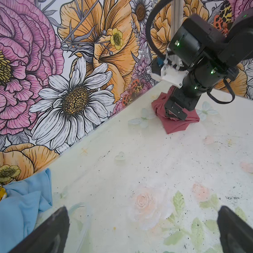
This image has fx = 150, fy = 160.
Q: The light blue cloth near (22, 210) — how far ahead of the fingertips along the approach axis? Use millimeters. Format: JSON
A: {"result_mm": 190}
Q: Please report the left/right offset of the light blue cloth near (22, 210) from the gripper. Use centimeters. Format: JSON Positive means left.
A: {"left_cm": 29.1}
